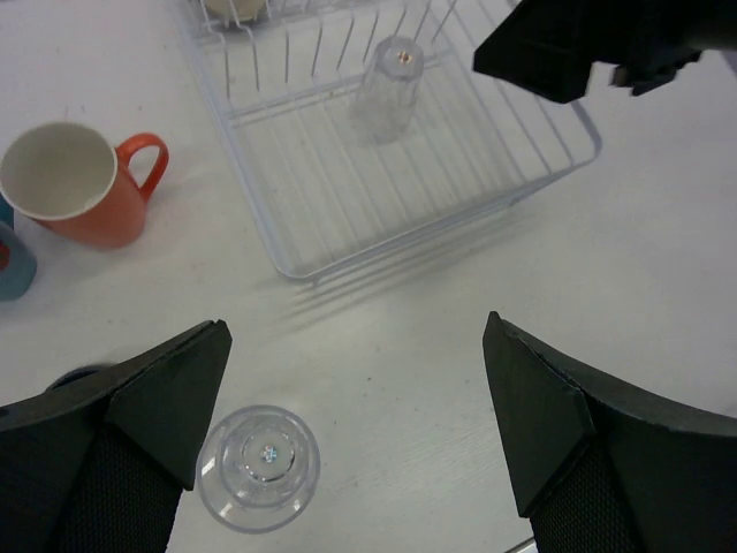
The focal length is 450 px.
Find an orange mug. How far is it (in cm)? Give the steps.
Pixel: (65, 177)
Opposite edges: (73, 239), (89, 128)
Span in pixels = sqrt((89 - 73)^2 + (239 - 128)^2) = 112 px
Physical span: about 8.6 cm
Depth = focal length * physical span / span in pixels = 450 * 8.6 / 112 = 34.6 cm
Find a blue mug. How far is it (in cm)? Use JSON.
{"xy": [16, 258], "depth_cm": 35.8}
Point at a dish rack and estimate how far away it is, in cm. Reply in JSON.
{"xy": [336, 201], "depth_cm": 46.2}
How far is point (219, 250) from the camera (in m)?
0.43
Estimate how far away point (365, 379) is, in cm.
41.9
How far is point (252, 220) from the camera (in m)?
0.44
